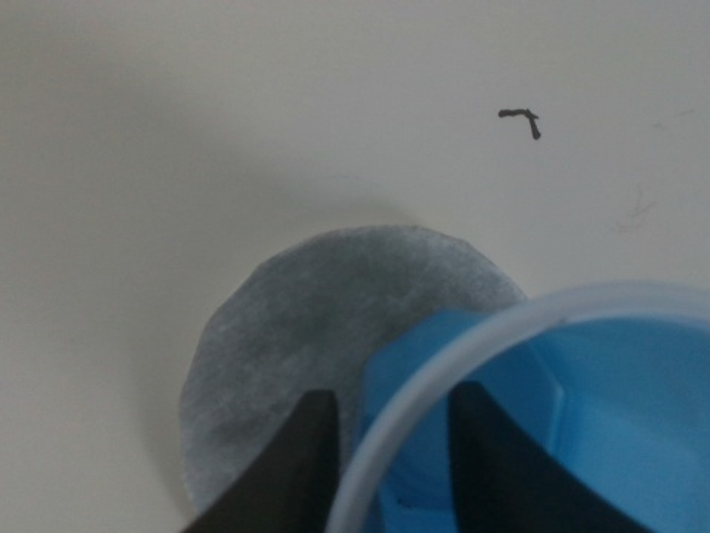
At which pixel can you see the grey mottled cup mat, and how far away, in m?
[306,327], 0.148 m

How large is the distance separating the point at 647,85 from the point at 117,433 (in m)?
0.158

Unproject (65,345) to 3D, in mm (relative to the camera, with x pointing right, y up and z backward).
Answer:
(-63, -17, -149)

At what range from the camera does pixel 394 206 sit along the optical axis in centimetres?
16.2

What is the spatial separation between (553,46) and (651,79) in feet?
0.093

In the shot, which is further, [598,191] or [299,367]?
[598,191]

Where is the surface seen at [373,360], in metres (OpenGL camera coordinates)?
(0.004, -0.021, -0.149)

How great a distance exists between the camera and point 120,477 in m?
0.147

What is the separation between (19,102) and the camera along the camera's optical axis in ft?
0.506

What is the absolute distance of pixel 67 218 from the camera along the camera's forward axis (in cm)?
15.3

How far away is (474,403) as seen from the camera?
10.6cm

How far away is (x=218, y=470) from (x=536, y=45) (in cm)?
13.1

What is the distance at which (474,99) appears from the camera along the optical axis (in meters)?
0.170

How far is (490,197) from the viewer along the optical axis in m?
0.167

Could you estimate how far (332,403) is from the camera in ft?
0.363

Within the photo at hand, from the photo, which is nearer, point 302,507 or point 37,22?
point 302,507

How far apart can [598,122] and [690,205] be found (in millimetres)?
33
